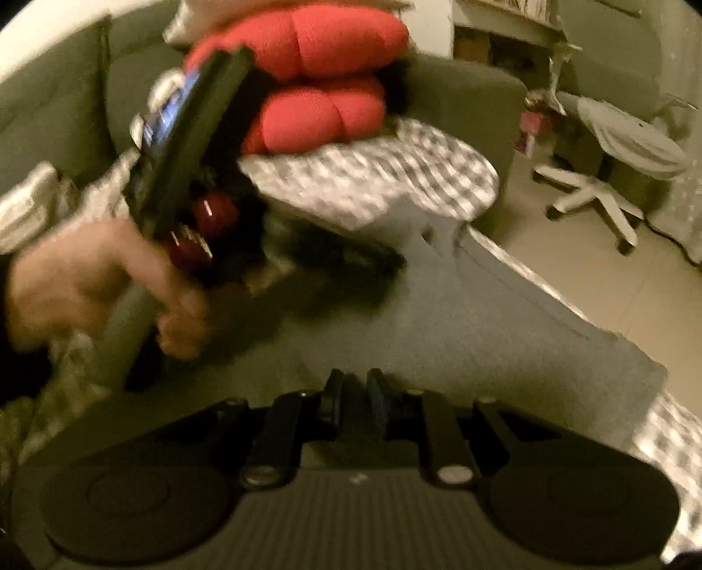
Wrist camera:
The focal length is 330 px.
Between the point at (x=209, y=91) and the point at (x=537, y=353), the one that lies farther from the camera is the point at (x=537, y=353).
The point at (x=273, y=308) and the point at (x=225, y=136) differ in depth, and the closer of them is the point at (x=225, y=136).
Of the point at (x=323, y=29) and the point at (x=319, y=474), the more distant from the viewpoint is the point at (x=323, y=29).
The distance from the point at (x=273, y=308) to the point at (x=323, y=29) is 37 cm.
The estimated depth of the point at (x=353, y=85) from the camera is 42 cm.
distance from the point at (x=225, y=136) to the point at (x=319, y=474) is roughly 15 cm
